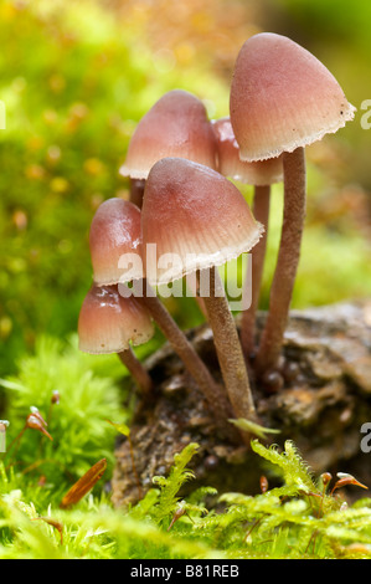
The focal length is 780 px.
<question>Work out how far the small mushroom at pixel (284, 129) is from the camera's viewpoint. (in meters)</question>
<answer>approx. 0.146 meters</answer>
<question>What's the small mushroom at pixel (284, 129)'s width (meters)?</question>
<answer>approx. 0.020 meters</answer>
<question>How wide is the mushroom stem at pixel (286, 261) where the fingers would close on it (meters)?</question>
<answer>approx. 0.004 meters</answer>
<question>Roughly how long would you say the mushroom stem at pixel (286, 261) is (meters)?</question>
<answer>approx. 0.050 meters</answer>
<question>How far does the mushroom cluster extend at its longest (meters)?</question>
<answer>approx. 0.076 meters</answer>
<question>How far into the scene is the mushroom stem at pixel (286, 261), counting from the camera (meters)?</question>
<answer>approx. 0.171 meters</answer>
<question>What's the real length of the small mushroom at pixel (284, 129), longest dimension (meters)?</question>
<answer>approx. 0.063 meters</answer>
